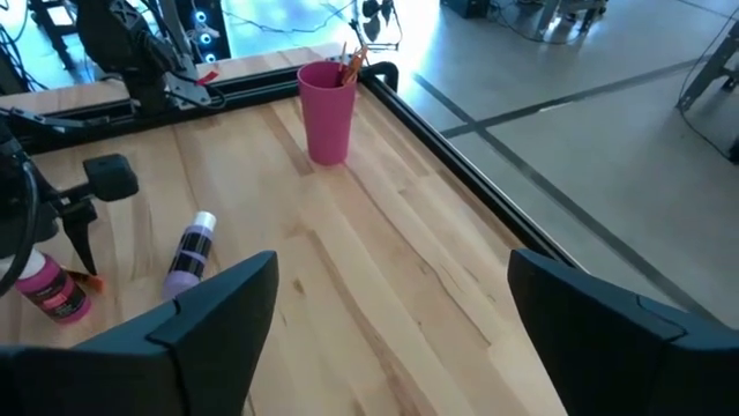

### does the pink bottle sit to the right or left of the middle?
left

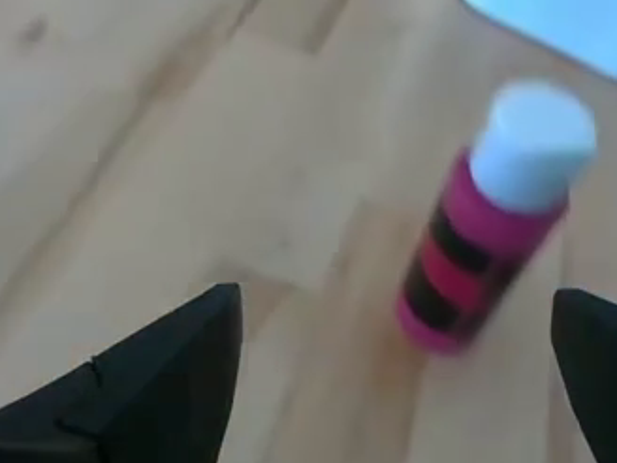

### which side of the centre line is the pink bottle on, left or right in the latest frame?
right

